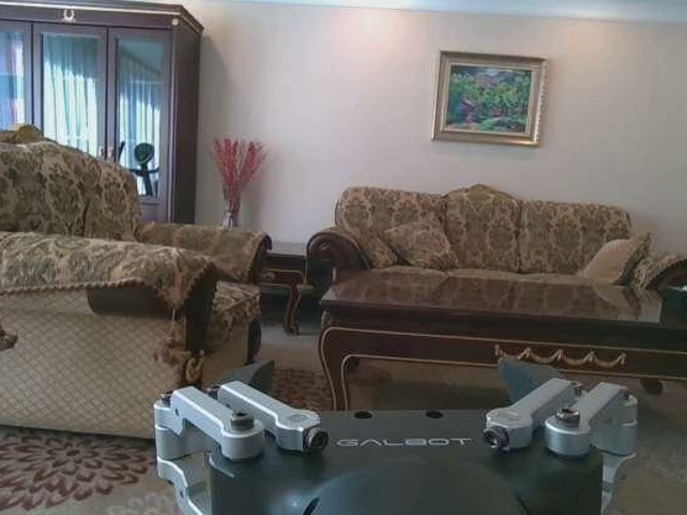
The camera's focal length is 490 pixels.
Is the spot at pixel column 435, row 26 farther from the camera than the spot at pixel column 682, row 392, or is it the other way around? Farther: the spot at pixel column 435, row 26
Of the spot at pixel column 354, row 180 and the spot at pixel column 499, row 295, which one is farther from the camera? The spot at pixel column 354, row 180 is more distant.
camera to the spot at pixel column 283, row 215 distance pls 3.74 metres from the camera.
